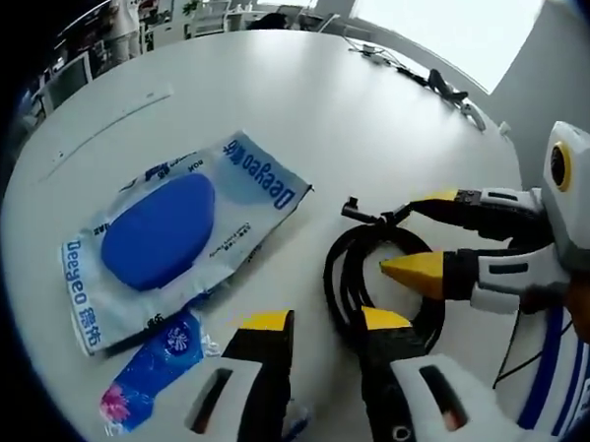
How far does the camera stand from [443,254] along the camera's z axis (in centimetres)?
10.3

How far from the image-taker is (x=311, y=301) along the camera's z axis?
13.1 cm

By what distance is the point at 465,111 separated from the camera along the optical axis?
1.611 ft

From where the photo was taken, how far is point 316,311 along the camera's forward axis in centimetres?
12.8

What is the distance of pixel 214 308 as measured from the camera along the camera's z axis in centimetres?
11.9

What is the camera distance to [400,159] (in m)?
0.229

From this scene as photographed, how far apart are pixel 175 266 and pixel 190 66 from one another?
0.433 m

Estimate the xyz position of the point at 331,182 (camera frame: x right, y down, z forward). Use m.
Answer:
(0.033, -0.035, 0.188)

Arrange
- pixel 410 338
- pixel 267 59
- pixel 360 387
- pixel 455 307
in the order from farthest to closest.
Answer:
pixel 267 59 > pixel 455 307 > pixel 360 387 > pixel 410 338

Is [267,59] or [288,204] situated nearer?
[288,204]

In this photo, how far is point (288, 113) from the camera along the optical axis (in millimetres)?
239

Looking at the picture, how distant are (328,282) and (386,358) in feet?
0.239

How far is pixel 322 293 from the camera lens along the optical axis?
135 millimetres

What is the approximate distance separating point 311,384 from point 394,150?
0.267 m

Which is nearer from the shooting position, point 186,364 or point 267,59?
point 186,364

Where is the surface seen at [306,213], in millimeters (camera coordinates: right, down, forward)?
(9, -6, 167)

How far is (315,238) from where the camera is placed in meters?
0.156

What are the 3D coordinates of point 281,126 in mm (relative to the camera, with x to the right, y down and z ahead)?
(-18, -108, 222)

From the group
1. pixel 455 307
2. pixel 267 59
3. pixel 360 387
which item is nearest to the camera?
pixel 360 387

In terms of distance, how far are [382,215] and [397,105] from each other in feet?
1.021

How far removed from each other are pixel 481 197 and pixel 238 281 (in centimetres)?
19.3

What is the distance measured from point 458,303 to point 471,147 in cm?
41.5

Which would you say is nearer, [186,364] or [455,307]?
[186,364]
